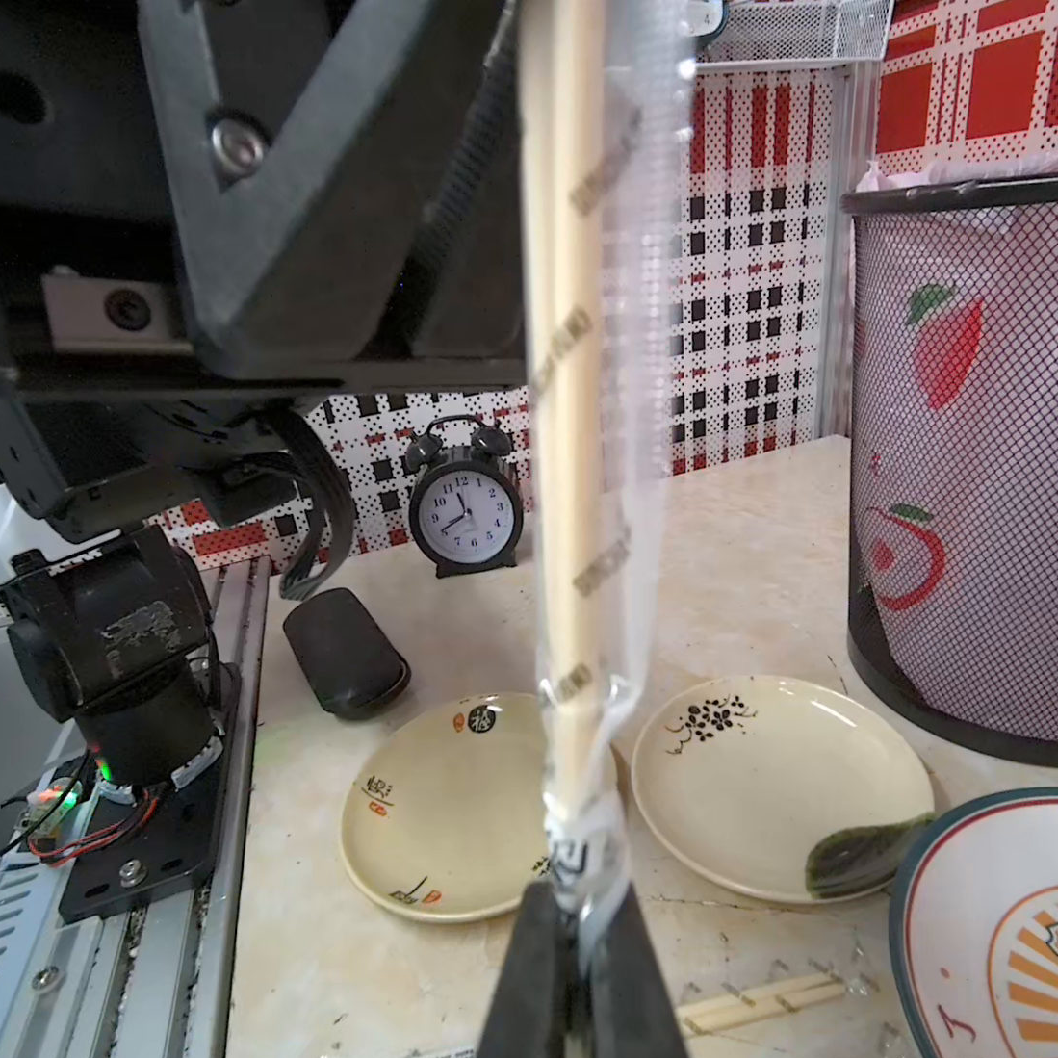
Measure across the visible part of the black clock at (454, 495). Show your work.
True size ≈ 9.5 cm
Edge pixels: (410, 502), (514, 486)
Size in pixels = sqrt((514 - 410)^2 + (502 - 486)^2) = 105 px
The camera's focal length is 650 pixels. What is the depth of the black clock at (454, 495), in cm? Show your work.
Depth = focal length * true size / size in pixels = 650 * 9.5 / 105 = 58.8 cm
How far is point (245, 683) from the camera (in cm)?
49.6
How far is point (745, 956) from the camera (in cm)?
28.3
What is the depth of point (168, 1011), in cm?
28.5
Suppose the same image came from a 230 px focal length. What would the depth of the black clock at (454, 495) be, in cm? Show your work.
Depth = focal length * true size / size in pixels = 230 * 9.5 / 105 = 20.8 cm
